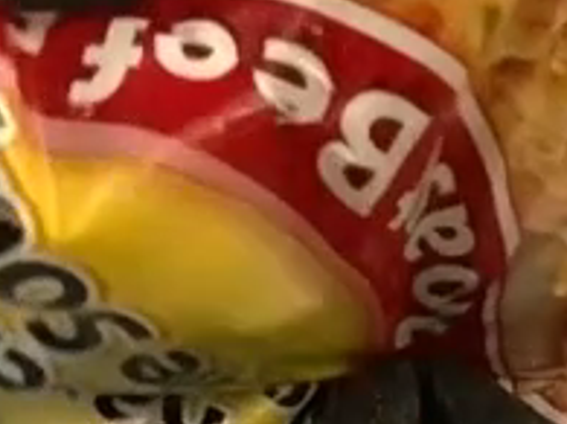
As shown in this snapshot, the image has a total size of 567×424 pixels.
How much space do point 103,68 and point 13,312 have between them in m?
0.021

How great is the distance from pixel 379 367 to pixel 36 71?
0.153 ft

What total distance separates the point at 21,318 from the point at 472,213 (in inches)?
1.64

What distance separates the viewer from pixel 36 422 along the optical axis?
8.5 cm

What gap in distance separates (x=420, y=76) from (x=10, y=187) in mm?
35

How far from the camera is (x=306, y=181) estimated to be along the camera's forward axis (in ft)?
0.265

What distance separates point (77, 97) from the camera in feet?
0.250

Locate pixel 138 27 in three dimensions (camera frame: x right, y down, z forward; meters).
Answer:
(-0.012, -0.015, 0.077)

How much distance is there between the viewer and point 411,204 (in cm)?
8.6

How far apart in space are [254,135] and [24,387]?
0.030m

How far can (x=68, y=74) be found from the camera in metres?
0.076

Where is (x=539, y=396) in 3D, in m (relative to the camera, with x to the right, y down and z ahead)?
(0.029, 0.021, 0.104)

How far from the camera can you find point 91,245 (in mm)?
76

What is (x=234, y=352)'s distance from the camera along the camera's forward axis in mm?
86

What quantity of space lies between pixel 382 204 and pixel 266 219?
11 millimetres

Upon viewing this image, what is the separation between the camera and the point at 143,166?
0.077 m

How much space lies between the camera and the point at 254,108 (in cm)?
7.8

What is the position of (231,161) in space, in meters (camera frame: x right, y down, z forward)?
(-0.004, -0.004, 0.078)
